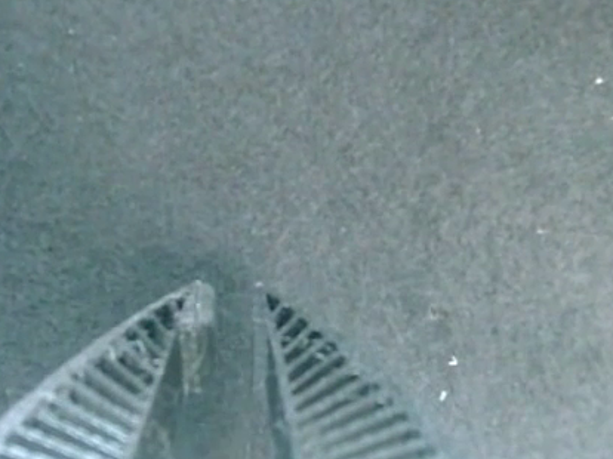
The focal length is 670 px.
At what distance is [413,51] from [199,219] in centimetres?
6.3

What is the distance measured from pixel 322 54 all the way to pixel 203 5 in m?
0.030

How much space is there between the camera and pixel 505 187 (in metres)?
0.152

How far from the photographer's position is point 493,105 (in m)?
0.154

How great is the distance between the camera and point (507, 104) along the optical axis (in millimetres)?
153

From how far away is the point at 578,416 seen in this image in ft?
0.487

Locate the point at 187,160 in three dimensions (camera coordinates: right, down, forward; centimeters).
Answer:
(-2.6, -1.5, 14.7)

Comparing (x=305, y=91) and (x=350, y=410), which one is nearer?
(x=350, y=410)

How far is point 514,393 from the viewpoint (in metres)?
0.148

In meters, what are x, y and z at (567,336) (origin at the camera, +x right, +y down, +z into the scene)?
(0.056, 0.023, 0.150)

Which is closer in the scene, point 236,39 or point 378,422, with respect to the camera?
point 378,422

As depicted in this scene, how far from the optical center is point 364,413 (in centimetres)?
10.1

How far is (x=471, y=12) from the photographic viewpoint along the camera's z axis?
0.505 ft

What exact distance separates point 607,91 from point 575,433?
0.075m

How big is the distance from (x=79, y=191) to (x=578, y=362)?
0.376 ft

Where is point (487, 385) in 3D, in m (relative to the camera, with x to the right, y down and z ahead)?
(0.039, 0.033, 0.147)

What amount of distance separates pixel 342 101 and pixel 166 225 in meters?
0.049

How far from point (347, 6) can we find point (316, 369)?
8.7 cm

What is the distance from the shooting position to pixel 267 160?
0.149 metres

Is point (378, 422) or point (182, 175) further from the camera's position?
point (182, 175)

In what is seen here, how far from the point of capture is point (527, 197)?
0.499 feet
